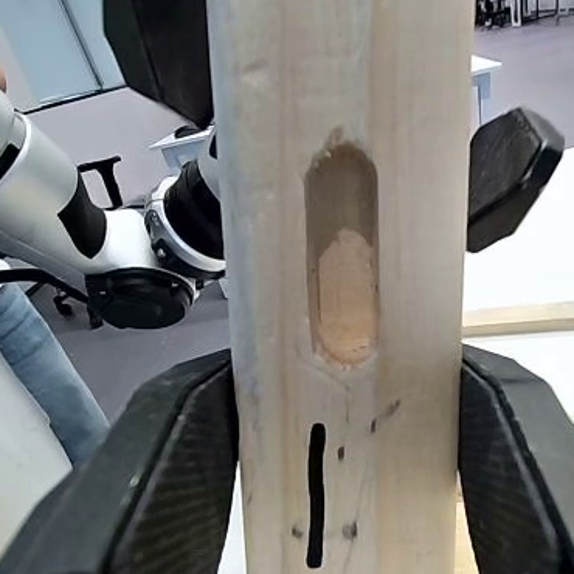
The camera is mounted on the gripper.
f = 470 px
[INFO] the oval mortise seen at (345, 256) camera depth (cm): 7.2
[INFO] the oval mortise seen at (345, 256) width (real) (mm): 11
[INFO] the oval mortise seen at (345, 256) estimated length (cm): 3.4
